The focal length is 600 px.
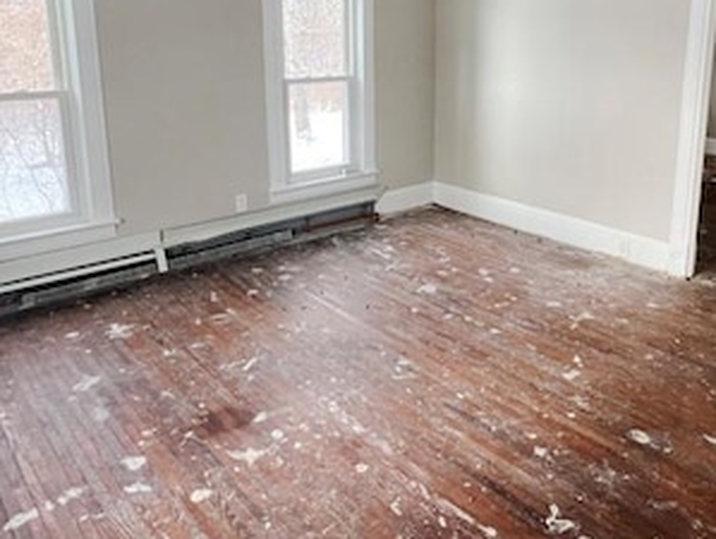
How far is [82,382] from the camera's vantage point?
291cm

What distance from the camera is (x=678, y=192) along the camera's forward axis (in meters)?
3.52

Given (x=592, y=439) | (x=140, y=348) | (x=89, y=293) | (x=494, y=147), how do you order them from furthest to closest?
1. (x=494, y=147)
2. (x=89, y=293)
3. (x=140, y=348)
4. (x=592, y=439)

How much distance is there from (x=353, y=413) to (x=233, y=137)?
2212mm

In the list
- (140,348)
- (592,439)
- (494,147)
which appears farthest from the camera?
(494,147)

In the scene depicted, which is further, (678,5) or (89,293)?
(89,293)

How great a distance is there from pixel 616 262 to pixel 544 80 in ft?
4.54

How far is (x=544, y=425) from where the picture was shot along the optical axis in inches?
96.0

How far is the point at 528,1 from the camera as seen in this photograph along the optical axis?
13.0 ft

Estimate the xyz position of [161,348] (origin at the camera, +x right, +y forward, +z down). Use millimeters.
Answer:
(-926, 3152, 334)

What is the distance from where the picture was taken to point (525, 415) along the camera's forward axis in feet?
8.21

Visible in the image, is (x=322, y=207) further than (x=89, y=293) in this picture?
Yes

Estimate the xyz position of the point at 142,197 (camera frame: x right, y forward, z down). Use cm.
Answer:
(-130, 383, -49)

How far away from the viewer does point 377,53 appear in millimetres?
4480

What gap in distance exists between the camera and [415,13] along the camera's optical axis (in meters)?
4.57

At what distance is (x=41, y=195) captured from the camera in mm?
3552

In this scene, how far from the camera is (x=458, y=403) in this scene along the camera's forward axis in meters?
2.60

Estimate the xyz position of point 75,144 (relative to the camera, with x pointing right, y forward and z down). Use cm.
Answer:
(-159, 353, -75)

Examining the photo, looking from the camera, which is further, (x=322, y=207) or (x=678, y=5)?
(x=322, y=207)

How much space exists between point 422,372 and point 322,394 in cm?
46

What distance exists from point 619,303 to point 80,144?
3212 millimetres

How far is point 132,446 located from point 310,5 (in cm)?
308

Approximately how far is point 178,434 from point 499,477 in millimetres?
1218
